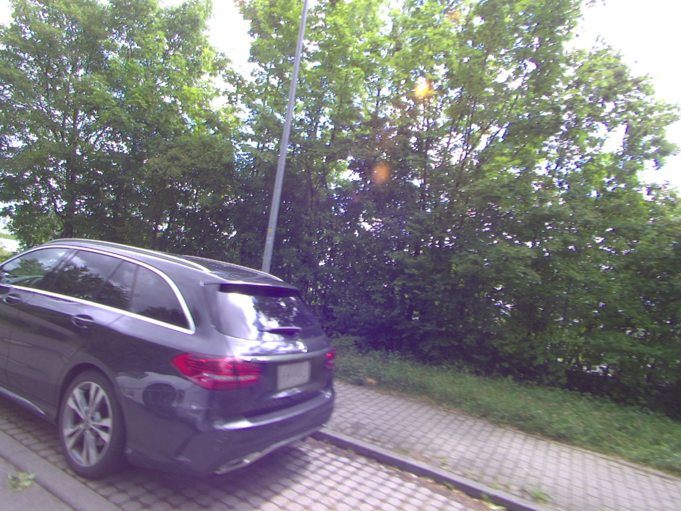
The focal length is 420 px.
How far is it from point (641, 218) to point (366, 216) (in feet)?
14.3

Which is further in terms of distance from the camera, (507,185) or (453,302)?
(453,302)

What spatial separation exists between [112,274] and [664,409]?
7.97m

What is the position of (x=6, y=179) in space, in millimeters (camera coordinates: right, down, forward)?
(-8619, -1899, 10436)

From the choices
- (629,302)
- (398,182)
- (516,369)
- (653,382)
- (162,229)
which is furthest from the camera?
(162,229)

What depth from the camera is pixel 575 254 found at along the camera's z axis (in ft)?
24.8

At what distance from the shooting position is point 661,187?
7.08 meters

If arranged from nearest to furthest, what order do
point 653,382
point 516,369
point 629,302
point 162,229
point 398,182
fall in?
point 629,302, point 653,382, point 516,369, point 398,182, point 162,229

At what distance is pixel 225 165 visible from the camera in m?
8.22

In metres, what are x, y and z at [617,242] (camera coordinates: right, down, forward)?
(4.08, -0.17, 6.46)

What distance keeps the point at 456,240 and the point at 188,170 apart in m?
5.66

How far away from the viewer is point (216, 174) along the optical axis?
828 centimetres

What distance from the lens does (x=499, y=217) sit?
23.0 feet

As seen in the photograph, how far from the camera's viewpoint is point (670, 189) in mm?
7062

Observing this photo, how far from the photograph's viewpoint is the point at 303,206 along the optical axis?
8.62 meters

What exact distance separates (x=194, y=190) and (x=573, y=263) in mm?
7228

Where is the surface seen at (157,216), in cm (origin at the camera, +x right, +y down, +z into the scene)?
(-485, -100, 1091)

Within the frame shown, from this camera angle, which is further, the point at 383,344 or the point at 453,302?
the point at 383,344

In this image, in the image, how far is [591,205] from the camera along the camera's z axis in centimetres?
695

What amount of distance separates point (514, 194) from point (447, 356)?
9.22 feet

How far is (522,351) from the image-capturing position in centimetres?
741

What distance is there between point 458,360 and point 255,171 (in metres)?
6.41
